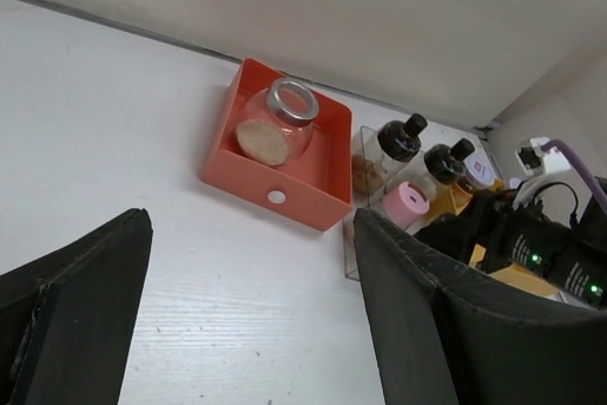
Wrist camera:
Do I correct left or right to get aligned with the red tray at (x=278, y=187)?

Right.

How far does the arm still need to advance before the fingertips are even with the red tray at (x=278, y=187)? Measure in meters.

0.250 metres.

